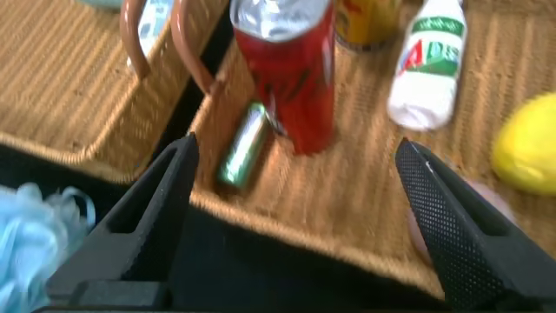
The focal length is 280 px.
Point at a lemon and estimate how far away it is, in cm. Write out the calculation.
Position in the image: (524, 153)
Edges: (523, 107), (523, 189)
Size in pixels = 189 − 107 = 82 px
Actual size ≈ 6.1 cm
Distance from the camera = focal length × actual size ÷ size in pixels = 280 × 6.1 ÷ 82 = 20.8 cm
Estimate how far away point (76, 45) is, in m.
0.369
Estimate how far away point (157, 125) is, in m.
0.289
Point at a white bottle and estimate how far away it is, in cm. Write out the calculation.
Position in the image: (423, 90)
Edges: (400, 58), (459, 69)
Size in pixels = √((459 − 400)² + (69 − 58)²) = 60 px
Actual size ≈ 4.8 cm
Distance from the camera = focal length × actual size ÷ size in pixels = 280 × 4.8 ÷ 60 = 22.4 cm
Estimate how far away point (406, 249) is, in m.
0.227
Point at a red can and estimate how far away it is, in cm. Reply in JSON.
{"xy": [282, 27], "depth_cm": 14.4}
